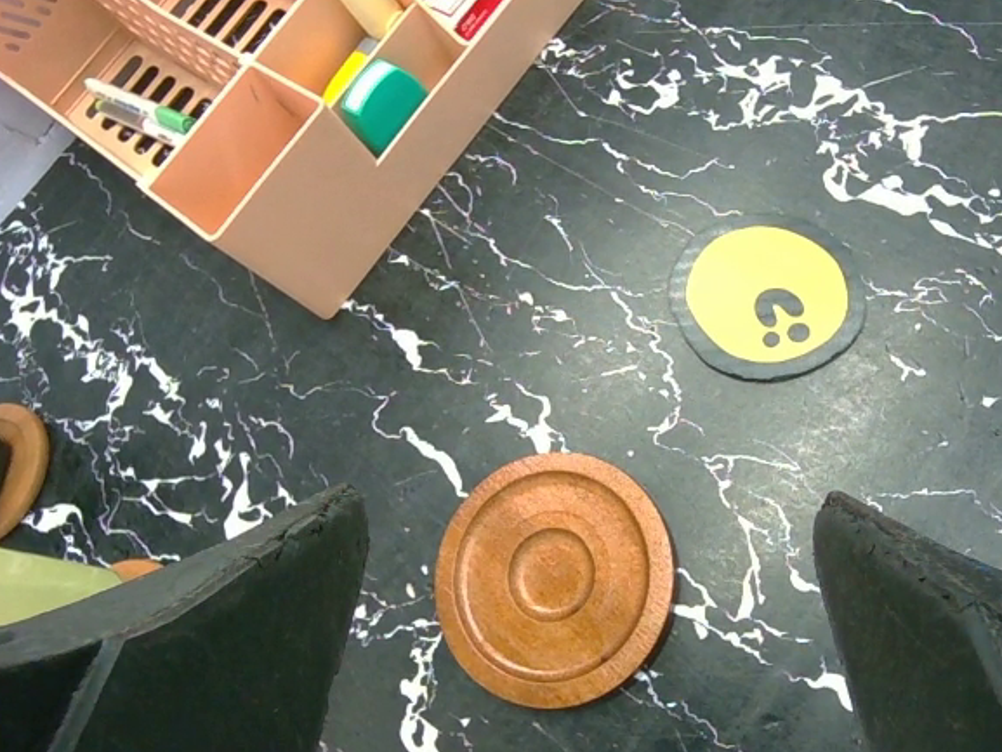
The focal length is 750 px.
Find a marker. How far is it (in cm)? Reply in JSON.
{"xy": [155, 110], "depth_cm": 49.5}
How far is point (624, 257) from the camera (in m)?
0.376
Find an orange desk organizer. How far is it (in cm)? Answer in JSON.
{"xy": [303, 204], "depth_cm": 36.5}
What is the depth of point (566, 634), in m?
0.317
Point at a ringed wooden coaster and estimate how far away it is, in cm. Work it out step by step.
Location: (554, 573)
Edges: (554, 454), (554, 707)
Apparent span = 707 - 454 = 253 px
Real span ≈ 10.8 cm
Depth = focal length * real span / apparent span = 750 * 10.8 / 253 = 32.0 cm
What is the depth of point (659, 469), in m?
0.337
